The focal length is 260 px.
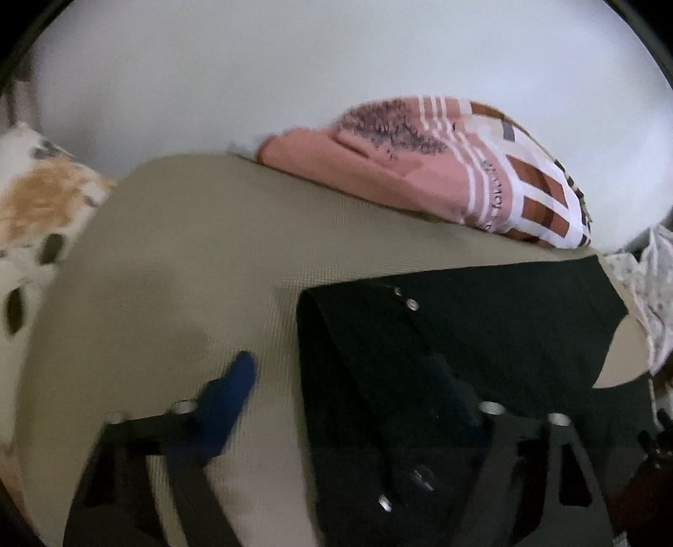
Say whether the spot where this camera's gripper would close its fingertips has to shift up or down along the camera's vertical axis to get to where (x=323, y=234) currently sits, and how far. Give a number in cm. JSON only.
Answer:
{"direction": "up", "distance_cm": 8.8}

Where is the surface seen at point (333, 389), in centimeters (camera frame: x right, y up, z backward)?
(-0.3, -7.4, -17.0)

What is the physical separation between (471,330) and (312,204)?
22.6 centimetres

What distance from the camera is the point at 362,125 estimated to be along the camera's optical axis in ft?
1.162

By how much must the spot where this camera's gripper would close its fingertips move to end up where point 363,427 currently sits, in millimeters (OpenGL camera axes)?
(17, -61, -23)

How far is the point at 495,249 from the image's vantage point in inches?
12.34

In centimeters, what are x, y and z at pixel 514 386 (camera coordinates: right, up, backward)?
(16.5, -9.5, -18.6)

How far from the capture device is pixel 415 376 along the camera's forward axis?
0.177m

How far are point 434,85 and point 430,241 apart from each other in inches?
12.04

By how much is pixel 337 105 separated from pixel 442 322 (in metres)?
0.395

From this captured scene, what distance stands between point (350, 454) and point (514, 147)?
1.591 ft

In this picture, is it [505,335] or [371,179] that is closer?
[505,335]

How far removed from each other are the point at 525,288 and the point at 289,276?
0.295 meters

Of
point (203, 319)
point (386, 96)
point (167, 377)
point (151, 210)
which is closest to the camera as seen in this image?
point (167, 377)

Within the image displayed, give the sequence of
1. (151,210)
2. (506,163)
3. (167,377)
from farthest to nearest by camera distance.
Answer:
(506,163), (151,210), (167,377)

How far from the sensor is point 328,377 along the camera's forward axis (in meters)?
0.175

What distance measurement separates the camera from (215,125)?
38.4 centimetres

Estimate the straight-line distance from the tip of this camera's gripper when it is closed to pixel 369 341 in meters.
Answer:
0.064

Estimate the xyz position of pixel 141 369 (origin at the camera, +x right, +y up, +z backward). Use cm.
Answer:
(-15.9, -6.9, -15.7)

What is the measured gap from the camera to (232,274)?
22.5 centimetres

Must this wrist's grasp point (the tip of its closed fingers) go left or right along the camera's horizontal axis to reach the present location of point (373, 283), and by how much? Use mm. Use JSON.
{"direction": "right", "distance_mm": 32}

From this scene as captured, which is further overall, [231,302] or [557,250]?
[557,250]

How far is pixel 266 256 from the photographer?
0.804ft

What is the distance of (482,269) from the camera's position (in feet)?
0.914

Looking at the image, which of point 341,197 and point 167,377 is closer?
point 167,377

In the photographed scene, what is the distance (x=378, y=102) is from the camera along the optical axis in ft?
1.215

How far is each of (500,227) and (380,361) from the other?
0.282 metres
